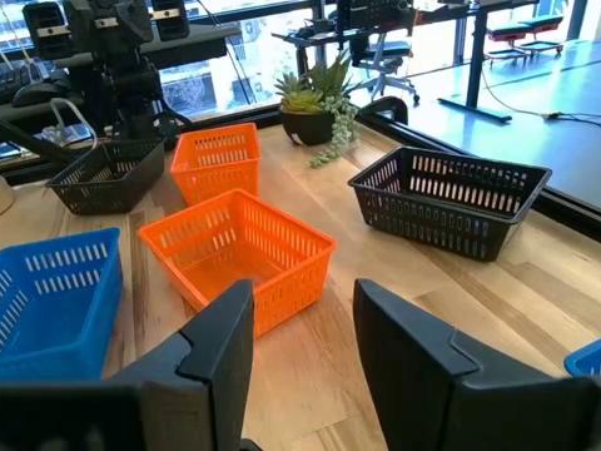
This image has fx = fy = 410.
Input: which of the point at column 155, row 113 and the point at column 582, row 57 does the camera see from farther away
Output: The point at column 582, row 57 lies farther out.
Input: i need the depth for the point at column 541, row 342
(in centimeters) No need to be exact.
Output: Estimated at 30 cm.
Input: How distant is the point at column 582, row 57 from the point at column 149, row 366 in centimeters? No need to be exact.
Output: I get 547 cm.
Input: Need depth of the point at column 490, row 248 from the camera. (in centimeters) No need to be exact.
Output: Maybe 36 cm.
Input: distance camera the point at column 523, row 368
(in centimeters) No need to be exact.
Output: Somewhere near 6 cm.
Input: In the actual world, the point at column 490, row 248 is how far from the point at column 541, row 342 in centimeters? No need to be exact.
Output: About 9 cm apart.
Input: If I'm looking through this camera, how far away is the point at column 149, row 366 in centimeters? No need to be exact.
Output: The camera is 6 cm from the point at column 149, row 366.
